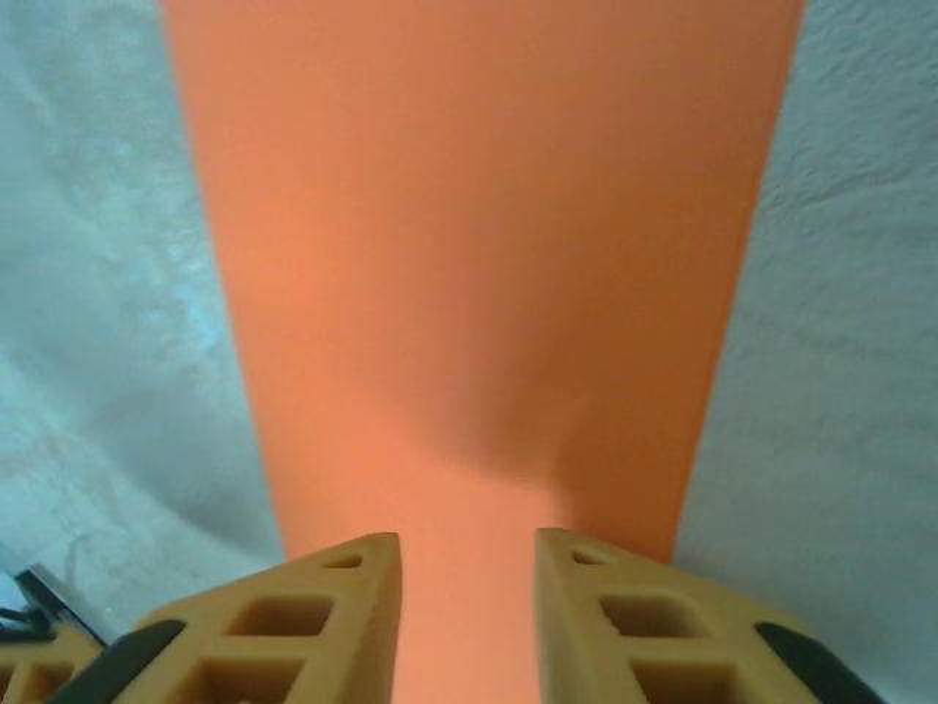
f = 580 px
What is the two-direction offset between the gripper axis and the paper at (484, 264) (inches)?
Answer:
0.1 in right, 1.8 in up
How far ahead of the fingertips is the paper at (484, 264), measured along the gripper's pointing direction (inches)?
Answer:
approximately 0.5 in
